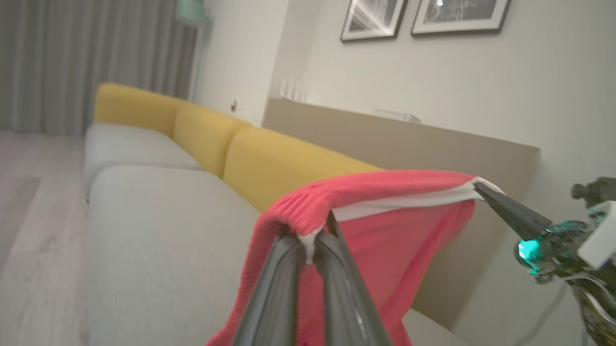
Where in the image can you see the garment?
(384, 231)

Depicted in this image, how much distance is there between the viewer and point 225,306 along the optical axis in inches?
19.83

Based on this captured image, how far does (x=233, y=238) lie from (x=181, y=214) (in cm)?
23.6

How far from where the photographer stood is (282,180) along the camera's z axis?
3.365 ft

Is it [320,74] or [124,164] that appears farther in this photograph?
[320,74]

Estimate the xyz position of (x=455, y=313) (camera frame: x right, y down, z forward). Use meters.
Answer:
(0.524, 0.463, 0.823)

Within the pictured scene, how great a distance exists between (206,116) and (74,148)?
1866mm

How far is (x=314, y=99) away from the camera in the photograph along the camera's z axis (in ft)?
5.53

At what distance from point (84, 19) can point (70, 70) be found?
537 millimetres

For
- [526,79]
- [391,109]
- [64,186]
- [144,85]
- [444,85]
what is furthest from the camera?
[144,85]

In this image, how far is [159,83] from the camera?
2.89 meters

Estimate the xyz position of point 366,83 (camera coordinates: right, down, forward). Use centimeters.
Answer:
(34.1, -58.9, 137.6)

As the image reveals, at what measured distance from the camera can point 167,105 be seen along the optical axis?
219.9 cm

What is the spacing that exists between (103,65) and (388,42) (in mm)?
2991

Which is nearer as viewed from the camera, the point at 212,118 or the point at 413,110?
the point at 413,110

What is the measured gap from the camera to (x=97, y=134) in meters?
1.74

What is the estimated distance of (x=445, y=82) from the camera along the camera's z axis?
1.07 m

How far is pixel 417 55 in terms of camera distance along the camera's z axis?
1.17 metres
